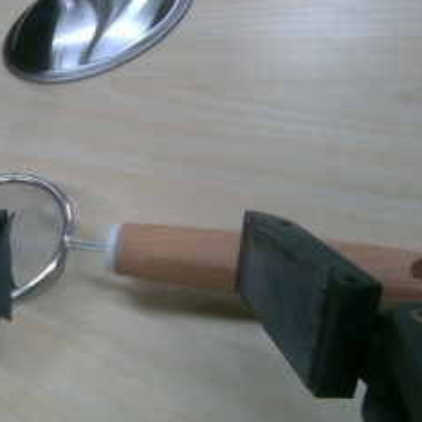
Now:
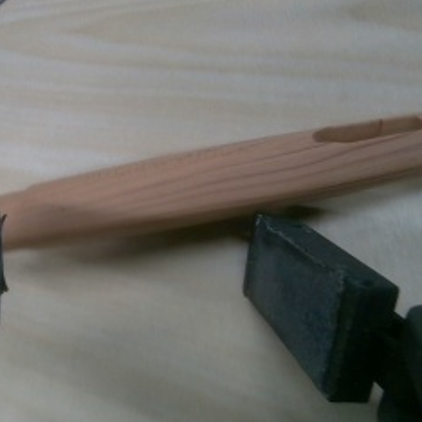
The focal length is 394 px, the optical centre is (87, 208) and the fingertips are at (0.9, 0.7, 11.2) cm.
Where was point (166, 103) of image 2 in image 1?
[259, 139]
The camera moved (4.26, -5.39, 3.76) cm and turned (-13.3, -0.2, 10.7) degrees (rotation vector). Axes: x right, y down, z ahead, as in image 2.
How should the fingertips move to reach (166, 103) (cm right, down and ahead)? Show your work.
Match in image 1: (259, 139)
Lens distortion: small
Without the rotation = (259, 139) rotated by (13.3, 0.2, -10.7) degrees = (249, 4)
Disparity in y = 4 - 103 = -99 px
Pixels from centre = 4 - 208 = -204 px
Depth = (focal length * move down - pixels from centre * move ahead) / disparity = (394 * (-5.39) - (-204) * 3.76) / (-99) = (-2123.66 - (-767.04)) / (-99) = -1356.62 / (-99) = 13.7 cm
Right of the camera = (x - centre x) * depth / focal length = (166 - 87) * 13.7 / 394 = 2.7 cm
Down from the camera = (y - centre y) * depth / focal length = (103 - 208) * 13.7 / 394 = -3.7 cm
Offset = (right, down, depth) - fingertips = (2.7, -3.7, 13.7) - (0.9, 0.7, 11.2) = (1.8, -4.4, 2.5) cm
Would the fingertips close on that exact spot? no
